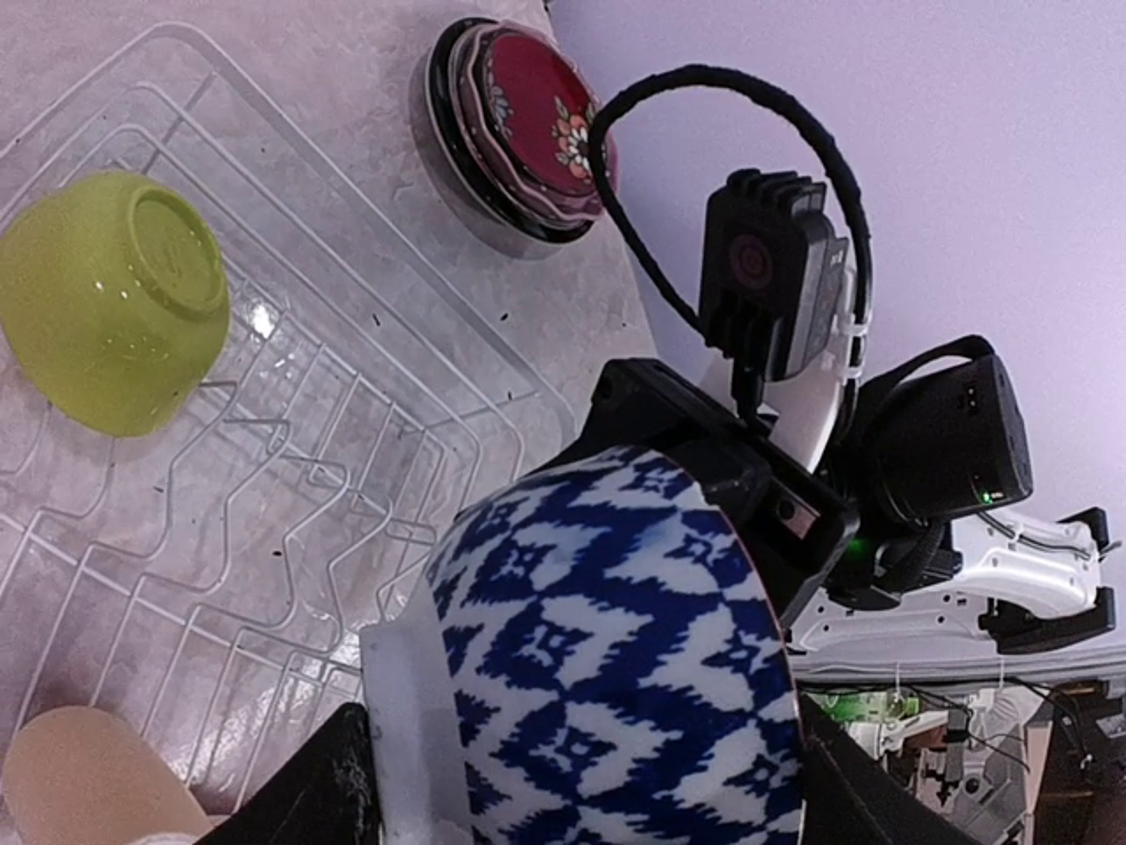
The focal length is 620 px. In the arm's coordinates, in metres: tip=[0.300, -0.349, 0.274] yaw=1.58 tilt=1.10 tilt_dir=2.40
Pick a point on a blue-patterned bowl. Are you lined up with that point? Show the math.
Blue-patterned bowl: at (627, 699)
Spot straight below the gripper: (142, 617)
Error right in the picture ≈ -0.016 m (as if seen from straight overhead; perspective puts the point's pixel right of the landing spot)
Error up in the picture ≈ 0.010 m (as if seen from straight overhead; perspective puts the point's pixel below the landing spot)
Picture right, in the arm's axes = (cos(yaw), sin(yaw)) = (cos(1.58), sin(1.58)) = (-0.009, 1.000)
Picture up, in the arm's axes = (-sin(yaw), cos(yaw)) = (-1.000, -0.009)
Move = error right · picture right + error up · picture up = -0.016 · (-0.009, 1.000) + 0.010 · (-1.000, -0.009) = (-0.010, -0.016) m
Goal = tip + move = (0.300, -0.349) + (-0.010, -0.016) = (0.290, -0.365) m
Length of the move = √((-0.010)² + (-0.016)²) = 0.019 m
Lined up (within 0.02 m)? 0.019 < 0.02, so yes
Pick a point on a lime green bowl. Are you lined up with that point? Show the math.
Lime green bowl: at (115, 300)
Spot straight below the gripper: (142, 617)
Error right in the picture ≈ -0.052 m
Error up in the picture ≈ 0.110 m
Picture right, in the arm's axes = (cos(yaw), sin(yaw)) = (cos(1.58), sin(1.58)) = (-0.009, 1.000)
Picture up, in the arm's axes = (-sin(yaw), cos(yaw)) = (-1.000, -0.009)
Move = error right · picture right + error up · picture up = -0.052 · (-0.009, 1.000) + 0.110 · (-1.000, -0.009) = (-0.110, -0.053) m
Goal = tip + move = (0.300, -0.349) + (-0.110, -0.053) = (0.190, -0.402) m
Length of the move = √((-0.110)² + (-0.053)²) = 0.122 m
Lined up (within 0.02 m)? 0.122 ≥ 0.02, so no
